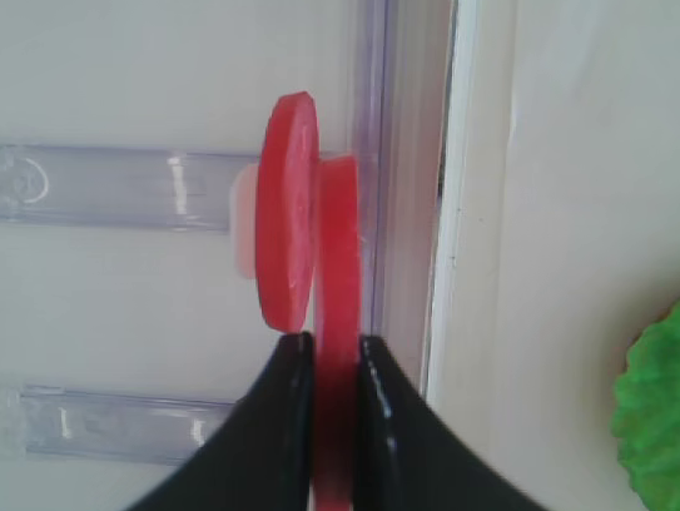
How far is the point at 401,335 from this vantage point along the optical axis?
26.6cm

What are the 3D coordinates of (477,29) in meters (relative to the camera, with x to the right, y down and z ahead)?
(0.052, -0.085, 0.227)

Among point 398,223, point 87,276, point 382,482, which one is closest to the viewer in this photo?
point 382,482

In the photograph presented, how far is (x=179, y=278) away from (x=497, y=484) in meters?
0.216

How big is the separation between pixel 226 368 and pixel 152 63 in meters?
0.136

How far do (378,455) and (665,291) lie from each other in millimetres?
213

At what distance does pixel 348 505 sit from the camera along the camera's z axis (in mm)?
107

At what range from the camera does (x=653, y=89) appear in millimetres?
228

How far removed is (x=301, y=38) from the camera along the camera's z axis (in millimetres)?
234

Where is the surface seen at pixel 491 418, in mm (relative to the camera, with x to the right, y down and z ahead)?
(66, 71, 276)

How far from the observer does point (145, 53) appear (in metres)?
0.241

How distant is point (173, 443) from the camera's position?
0.960ft

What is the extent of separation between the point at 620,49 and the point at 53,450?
0.998ft

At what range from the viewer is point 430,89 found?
0.234 metres

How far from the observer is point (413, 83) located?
0.234m

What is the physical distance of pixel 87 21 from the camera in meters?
0.240

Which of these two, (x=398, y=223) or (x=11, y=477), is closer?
(x=398, y=223)

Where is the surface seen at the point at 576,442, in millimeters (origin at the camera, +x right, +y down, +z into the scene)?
(102, 81, 275)

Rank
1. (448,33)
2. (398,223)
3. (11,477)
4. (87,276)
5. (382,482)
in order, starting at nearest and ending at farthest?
(382,482)
(448,33)
(398,223)
(87,276)
(11,477)

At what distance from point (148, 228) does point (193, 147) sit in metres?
0.042

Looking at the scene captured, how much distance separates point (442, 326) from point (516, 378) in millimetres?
40

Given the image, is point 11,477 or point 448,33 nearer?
point 448,33

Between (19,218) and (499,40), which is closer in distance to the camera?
(499,40)
